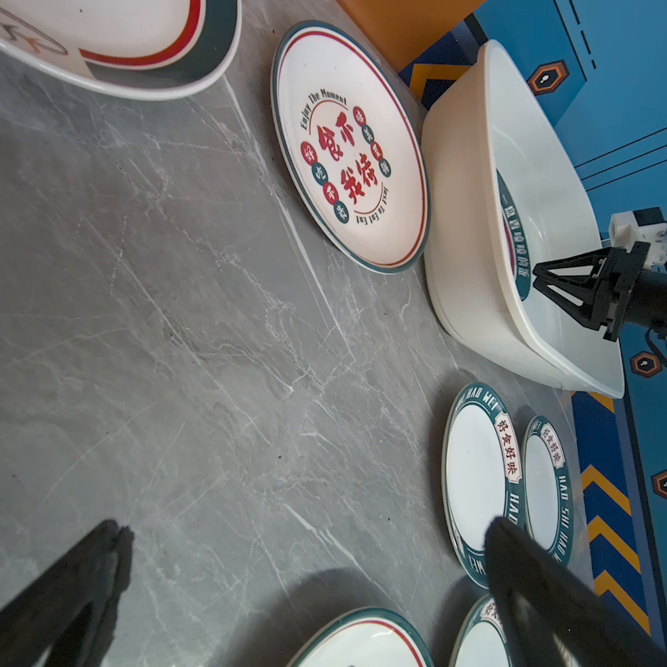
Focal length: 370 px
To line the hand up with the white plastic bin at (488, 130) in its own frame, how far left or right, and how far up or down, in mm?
To line the gripper up with the white plastic bin at (488, 130) in its own frame, it should move 167 millimeters to the right and 85 millimeters up.

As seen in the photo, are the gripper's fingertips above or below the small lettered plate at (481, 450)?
In the photo, the gripper's fingertips are below the small lettered plate at (481, 450).

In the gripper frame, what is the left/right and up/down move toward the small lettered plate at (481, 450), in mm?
Shift 193 millimeters to the right and 206 millimeters down.

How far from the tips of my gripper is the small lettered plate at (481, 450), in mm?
372 millimeters.

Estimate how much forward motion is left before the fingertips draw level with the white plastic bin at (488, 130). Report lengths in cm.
30.8 centimeters.

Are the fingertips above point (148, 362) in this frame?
No.

